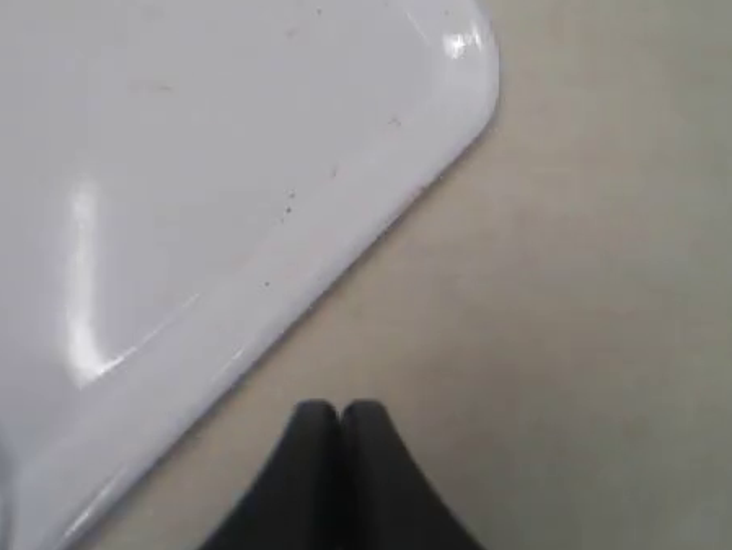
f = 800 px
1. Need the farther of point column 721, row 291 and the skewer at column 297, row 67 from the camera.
I can't find the skewer in this picture.
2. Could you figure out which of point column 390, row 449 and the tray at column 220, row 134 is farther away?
It would be the tray at column 220, row 134.
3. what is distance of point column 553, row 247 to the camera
I'd say 10.5 inches.
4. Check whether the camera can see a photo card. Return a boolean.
False
